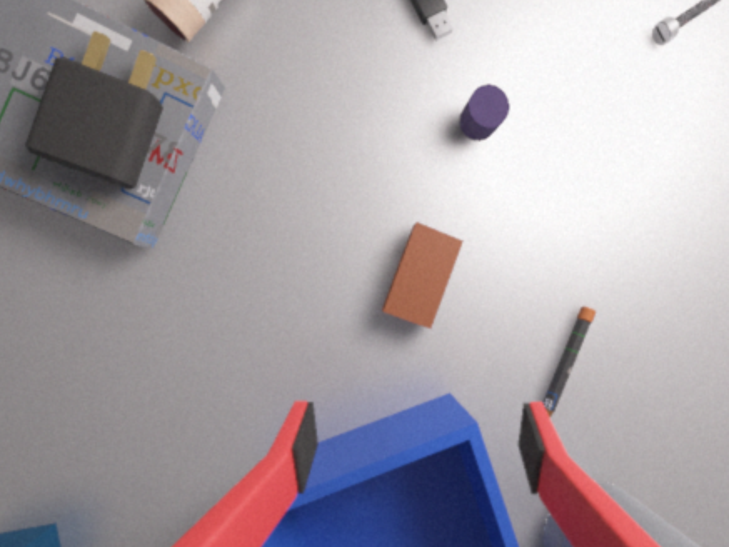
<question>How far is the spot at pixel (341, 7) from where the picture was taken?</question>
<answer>296 mm</answer>
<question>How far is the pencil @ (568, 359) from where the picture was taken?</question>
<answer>279 mm</answer>
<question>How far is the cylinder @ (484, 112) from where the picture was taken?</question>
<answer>270 mm</answer>
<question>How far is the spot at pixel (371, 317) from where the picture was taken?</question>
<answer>289 mm</answer>
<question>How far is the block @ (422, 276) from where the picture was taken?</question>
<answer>271 mm</answer>
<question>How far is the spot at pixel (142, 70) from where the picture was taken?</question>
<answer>256 mm</answer>
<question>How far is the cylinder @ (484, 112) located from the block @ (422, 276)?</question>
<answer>101 mm</answer>
